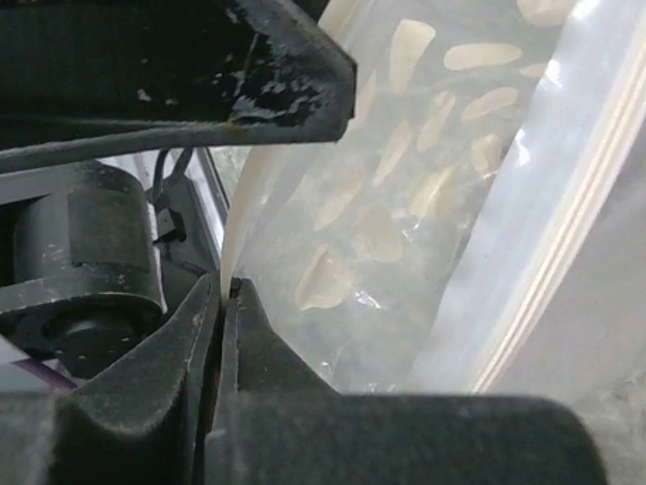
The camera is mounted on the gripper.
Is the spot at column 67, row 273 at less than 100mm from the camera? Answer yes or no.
no
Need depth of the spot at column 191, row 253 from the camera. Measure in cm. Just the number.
38.3
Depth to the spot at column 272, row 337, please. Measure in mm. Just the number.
103
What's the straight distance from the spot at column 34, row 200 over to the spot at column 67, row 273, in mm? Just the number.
41
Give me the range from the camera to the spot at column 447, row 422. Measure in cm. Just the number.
3.4
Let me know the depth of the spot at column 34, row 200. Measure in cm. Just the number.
25.2
